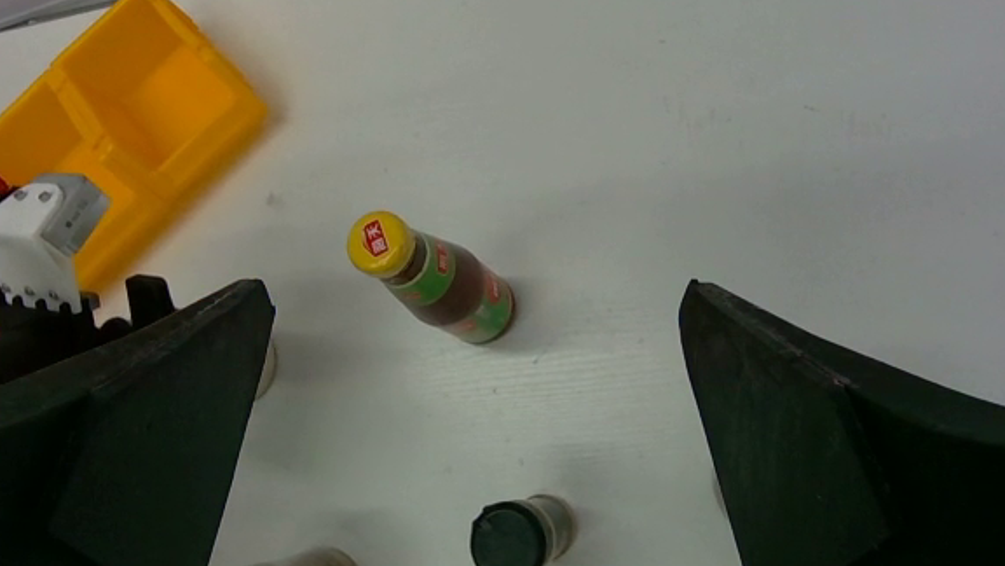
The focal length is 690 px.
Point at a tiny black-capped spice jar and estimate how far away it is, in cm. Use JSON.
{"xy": [520, 537], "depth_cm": 35.4}
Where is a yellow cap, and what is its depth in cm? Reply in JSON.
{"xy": [381, 240], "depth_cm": 34.3}
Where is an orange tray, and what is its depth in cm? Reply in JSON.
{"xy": [140, 109], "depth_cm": 68.2}
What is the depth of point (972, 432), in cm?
6.4
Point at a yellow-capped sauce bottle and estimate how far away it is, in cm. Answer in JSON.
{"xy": [435, 278], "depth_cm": 37.6}
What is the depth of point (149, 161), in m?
0.62
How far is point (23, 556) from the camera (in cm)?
7.2
